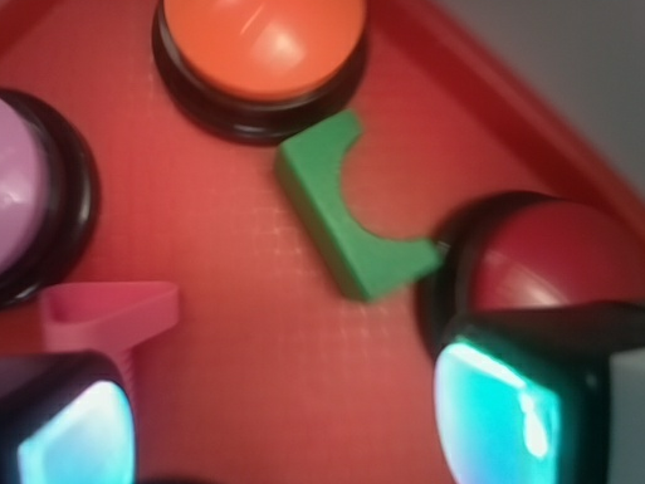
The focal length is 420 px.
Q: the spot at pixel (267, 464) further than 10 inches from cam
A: No
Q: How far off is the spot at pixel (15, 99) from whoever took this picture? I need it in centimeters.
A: The camera is 13.1 centimeters from the spot at pixel (15, 99).
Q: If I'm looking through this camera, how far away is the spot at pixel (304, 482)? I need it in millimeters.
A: Estimated at 156 millimeters.
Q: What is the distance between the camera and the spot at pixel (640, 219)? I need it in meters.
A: Roughly 0.170 meters from the viewpoint.
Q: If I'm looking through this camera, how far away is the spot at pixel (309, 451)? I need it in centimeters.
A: Looks like 15.8 centimeters.
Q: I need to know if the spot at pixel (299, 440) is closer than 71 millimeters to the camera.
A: No
